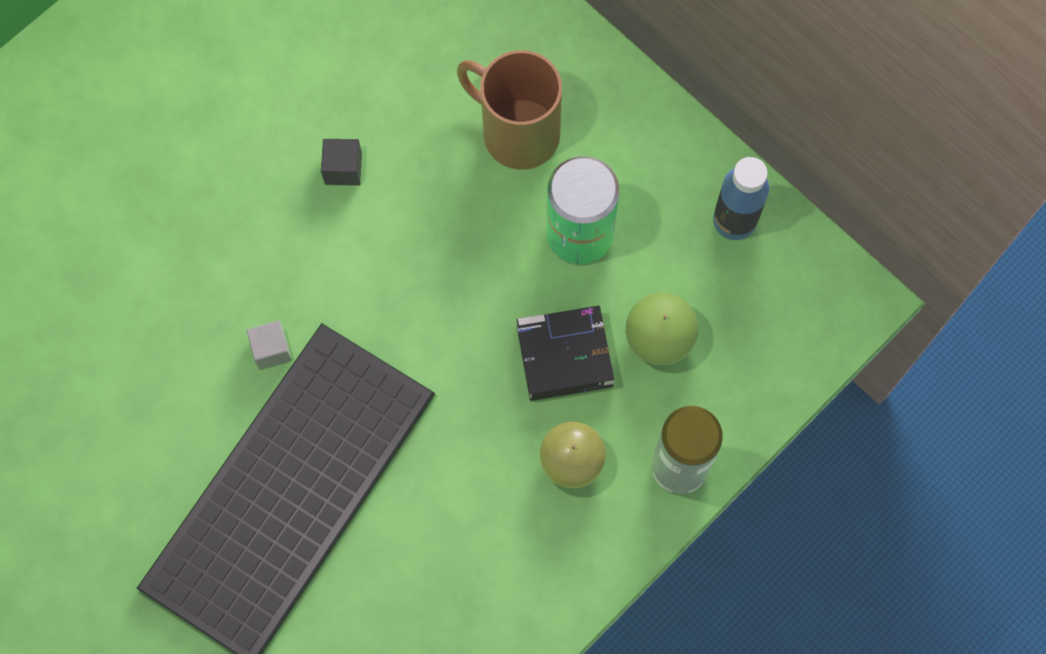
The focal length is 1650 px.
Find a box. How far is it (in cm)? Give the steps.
Pixel: (565, 353)
Edges: (522, 360), (607, 345)
Apparent span = sqrt((607 - 522)**2 + (360 - 345)**2) = 86 px
True span ~ 8.2 cm
Depth = focal length * true span / apparent span = 1650 * 8.2 / 86 = 157.3 cm
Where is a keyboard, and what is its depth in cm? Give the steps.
Pixel: (286, 493)
Edges: (194, 627), (376, 356)
Apparent span = sqrt((376 - 194)**2 + (627 - 356)**2) = 326 px
True span ~ 30.0 cm
Depth = focal length * true span / apparent span = 1650 * 30.0 / 326 = 151.8 cm
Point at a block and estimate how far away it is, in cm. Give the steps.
Pixel: (341, 162)
Edges: (340, 185), (342, 139)
Apparent span = sqrt((342 - 340)**2 + (185 - 139)**2) = 46 px
True span ~ 4.5 cm
Depth = focal length * true span / apparent span = 1650 * 4.5 / 46 = 161.4 cm
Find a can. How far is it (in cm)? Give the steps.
Pixel: (686, 449)
Edges: (658, 438), (714, 461)
Apparent span = sqrt((714 - 658)**2 + (461 - 438)**2) = 61 px
True span ~ 5.1 cm
Depth = focal length * true span / apparent span = 1650 * 5.1 / 61 = 138.0 cm
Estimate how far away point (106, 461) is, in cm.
155.6
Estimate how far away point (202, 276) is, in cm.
161.0
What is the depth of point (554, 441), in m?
1.506
